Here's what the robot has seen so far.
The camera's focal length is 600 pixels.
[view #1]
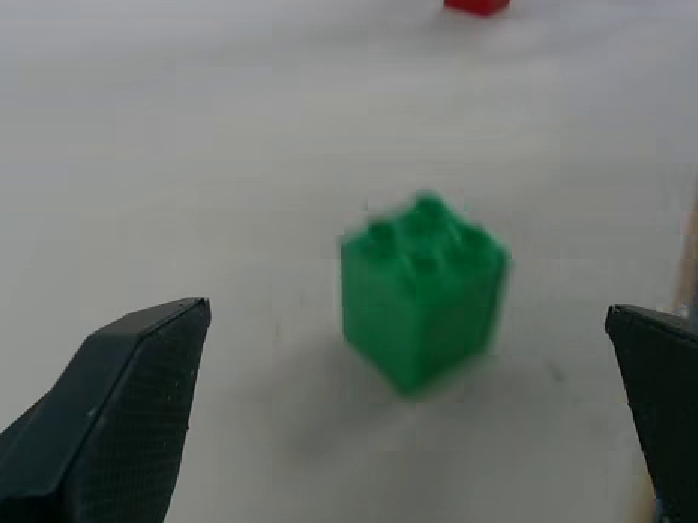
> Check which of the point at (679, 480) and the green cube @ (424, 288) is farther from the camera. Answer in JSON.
{"answer": "green cube @ (424, 288)"}
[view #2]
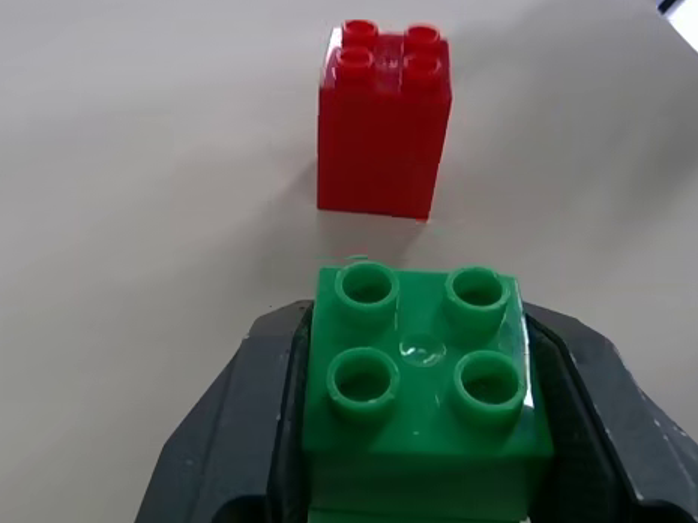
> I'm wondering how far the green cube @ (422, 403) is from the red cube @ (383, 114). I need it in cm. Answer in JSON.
{"answer_cm": 9.2}
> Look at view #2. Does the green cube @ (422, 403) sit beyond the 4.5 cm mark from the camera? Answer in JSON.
{"answer": true}
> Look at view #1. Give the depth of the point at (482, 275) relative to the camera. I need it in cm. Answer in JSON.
{"answer_cm": 14.9}
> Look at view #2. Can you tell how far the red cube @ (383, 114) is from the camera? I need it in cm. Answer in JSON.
{"answer_cm": 14.8}
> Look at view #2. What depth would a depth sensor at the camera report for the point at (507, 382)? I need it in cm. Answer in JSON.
{"answer_cm": 7.4}
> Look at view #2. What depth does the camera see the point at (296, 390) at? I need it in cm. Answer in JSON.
{"answer_cm": 7.2}
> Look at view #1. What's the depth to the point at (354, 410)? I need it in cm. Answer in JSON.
{"answer_cm": 15.9}
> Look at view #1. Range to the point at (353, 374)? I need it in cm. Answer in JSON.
{"answer_cm": 16.9}
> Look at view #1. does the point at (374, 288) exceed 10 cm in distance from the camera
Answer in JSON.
{"answer": true}
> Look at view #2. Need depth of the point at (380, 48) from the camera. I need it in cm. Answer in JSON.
{"answer_cm": 15.7}
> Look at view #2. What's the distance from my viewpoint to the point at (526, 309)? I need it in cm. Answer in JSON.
{"answer_cm": 8.9}
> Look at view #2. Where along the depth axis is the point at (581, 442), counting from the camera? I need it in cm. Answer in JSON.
{"answer_cm": 6.4}
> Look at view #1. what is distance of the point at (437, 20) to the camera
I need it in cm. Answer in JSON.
{"answer_cm": 37.4}
